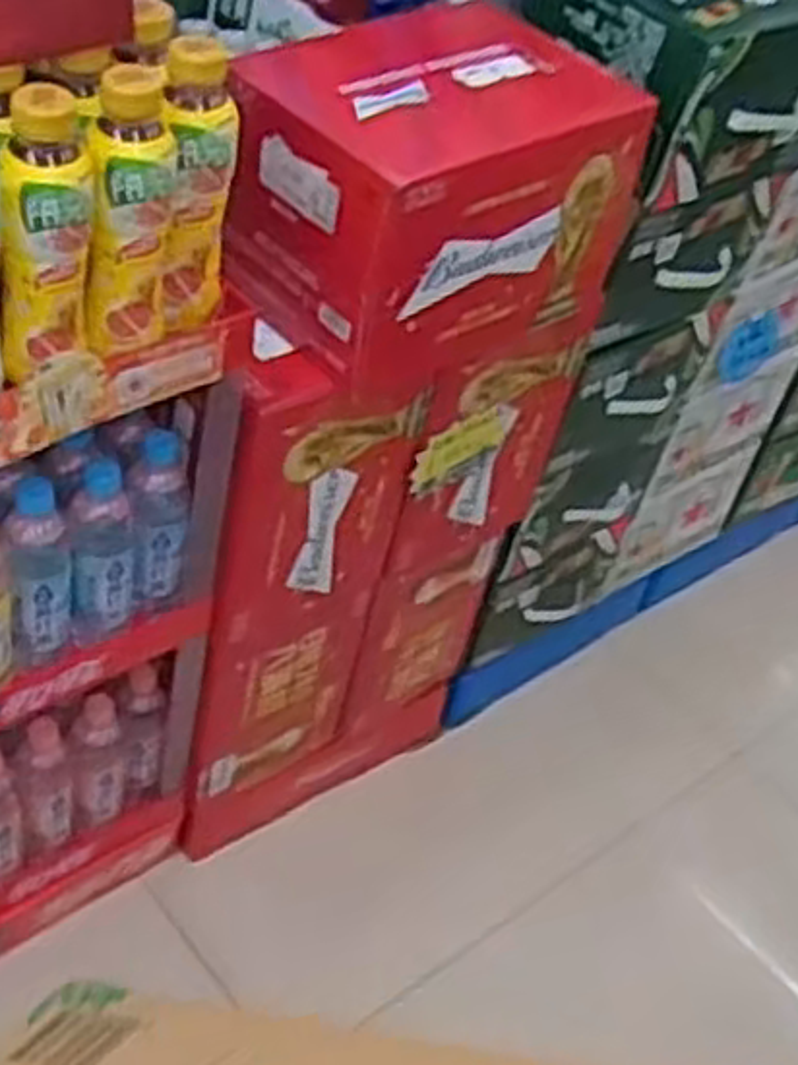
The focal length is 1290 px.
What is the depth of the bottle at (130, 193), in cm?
90.3
